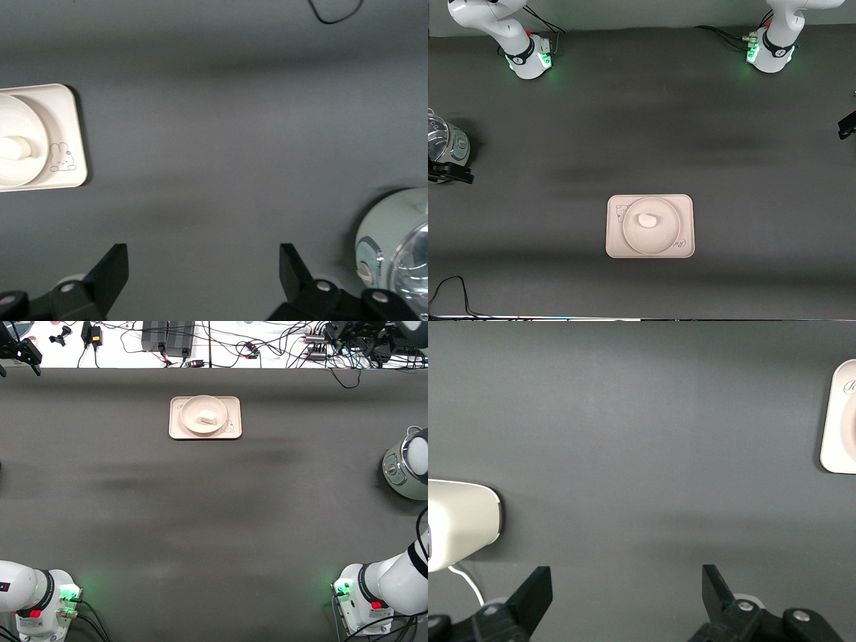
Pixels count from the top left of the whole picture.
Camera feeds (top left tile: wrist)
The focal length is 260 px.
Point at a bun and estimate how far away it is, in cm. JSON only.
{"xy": [14, 149], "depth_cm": 56.2}
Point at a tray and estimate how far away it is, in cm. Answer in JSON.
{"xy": [67, 130], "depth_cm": 55.9}
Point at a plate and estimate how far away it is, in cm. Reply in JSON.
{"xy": [26, 170], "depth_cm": 58.2}
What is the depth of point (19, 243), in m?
0.616
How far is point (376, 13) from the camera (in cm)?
48.4
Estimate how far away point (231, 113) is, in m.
0.533
